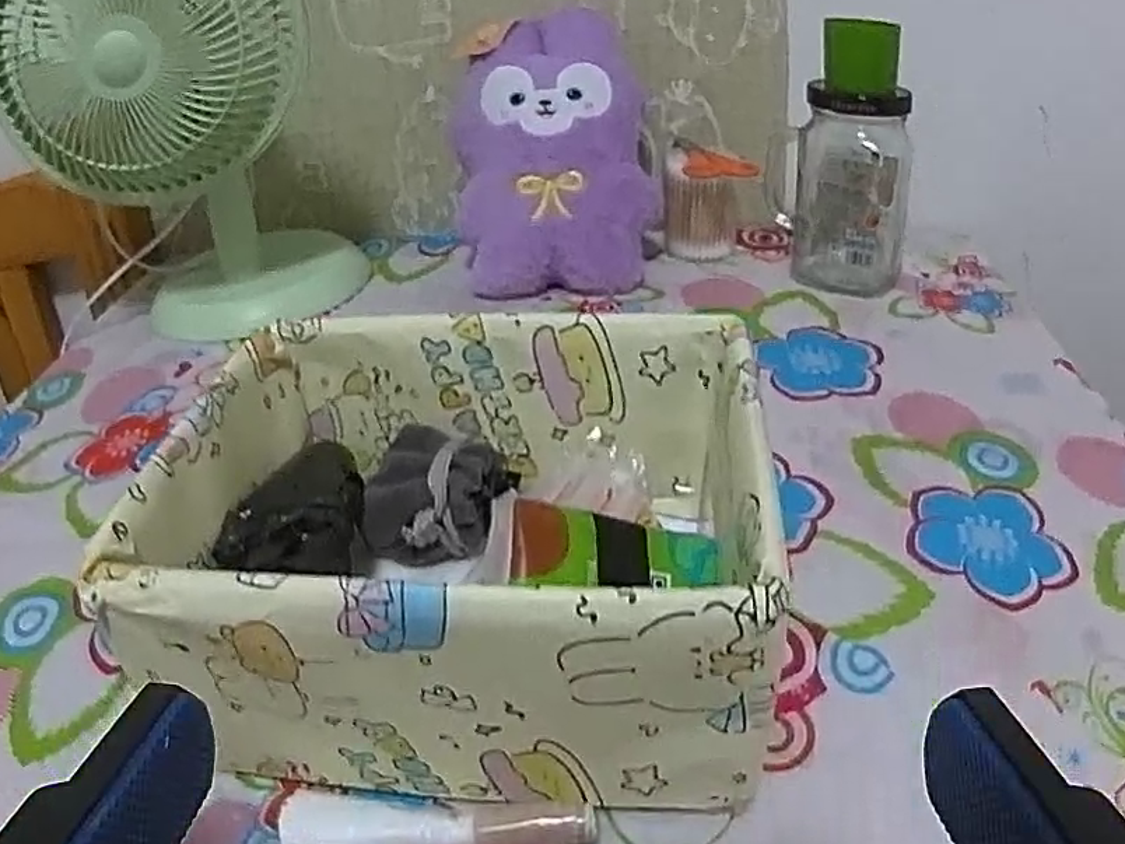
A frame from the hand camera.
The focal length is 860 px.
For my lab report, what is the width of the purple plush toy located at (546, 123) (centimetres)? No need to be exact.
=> 12 centimetres.
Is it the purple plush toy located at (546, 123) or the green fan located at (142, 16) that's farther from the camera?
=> The purple plush toy.
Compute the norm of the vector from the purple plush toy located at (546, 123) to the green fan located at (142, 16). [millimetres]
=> 275 millimetres.
